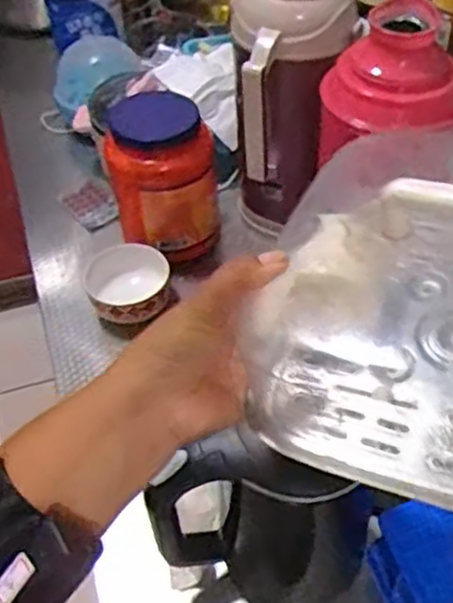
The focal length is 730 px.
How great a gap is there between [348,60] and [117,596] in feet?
1.815

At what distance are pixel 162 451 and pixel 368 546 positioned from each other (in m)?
0.387

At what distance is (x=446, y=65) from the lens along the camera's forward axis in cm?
68.5

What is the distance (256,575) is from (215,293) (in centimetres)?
40.4

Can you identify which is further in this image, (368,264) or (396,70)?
(396,70)

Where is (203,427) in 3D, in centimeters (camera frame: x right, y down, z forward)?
(-1.2, 6.8, 39.5)

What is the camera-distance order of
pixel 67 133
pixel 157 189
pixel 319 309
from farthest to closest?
pixel 67 133 → pixel 157 189 → pixel 319 309

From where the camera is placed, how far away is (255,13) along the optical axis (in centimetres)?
81.9

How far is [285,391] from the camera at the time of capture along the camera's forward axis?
42.6 centimetres

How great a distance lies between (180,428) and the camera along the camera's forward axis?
0.385 metres

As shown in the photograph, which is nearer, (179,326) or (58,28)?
(179,326)

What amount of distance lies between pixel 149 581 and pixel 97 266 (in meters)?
0.417

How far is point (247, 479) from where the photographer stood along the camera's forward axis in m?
0.517

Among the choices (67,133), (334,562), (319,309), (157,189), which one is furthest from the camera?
(67,133)

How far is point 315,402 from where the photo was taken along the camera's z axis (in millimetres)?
419

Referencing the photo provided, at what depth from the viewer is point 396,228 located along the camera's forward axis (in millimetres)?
368

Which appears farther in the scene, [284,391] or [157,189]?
[157,189]

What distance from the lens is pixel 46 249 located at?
6.013 ft

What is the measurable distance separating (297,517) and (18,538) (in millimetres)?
373

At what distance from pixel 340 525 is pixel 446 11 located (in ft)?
2.096

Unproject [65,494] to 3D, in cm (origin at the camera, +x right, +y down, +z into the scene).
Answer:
(-7.8, 9.5, 36.6)

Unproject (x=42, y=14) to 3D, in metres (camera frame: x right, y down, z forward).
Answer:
(-0.332, -0.523, 1.397)

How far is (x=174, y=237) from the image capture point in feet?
3.135
